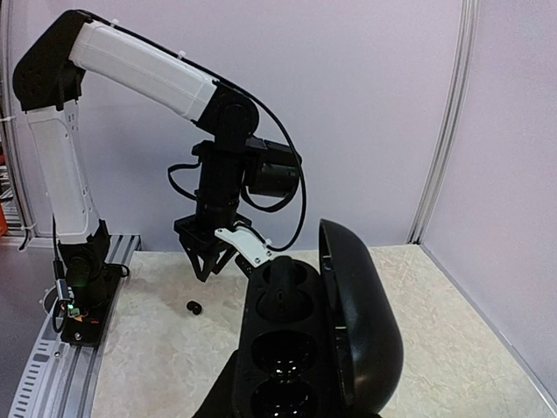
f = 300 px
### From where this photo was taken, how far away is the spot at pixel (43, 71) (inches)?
~9.4 inches

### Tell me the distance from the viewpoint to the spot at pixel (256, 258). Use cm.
~38.3 centimeters

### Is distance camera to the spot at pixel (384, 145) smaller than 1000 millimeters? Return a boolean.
True

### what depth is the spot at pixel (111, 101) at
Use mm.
~511 millimeters

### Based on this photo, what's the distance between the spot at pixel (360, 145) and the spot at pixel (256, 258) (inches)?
~15.5 inches

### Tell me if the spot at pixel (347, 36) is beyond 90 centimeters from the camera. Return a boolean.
False

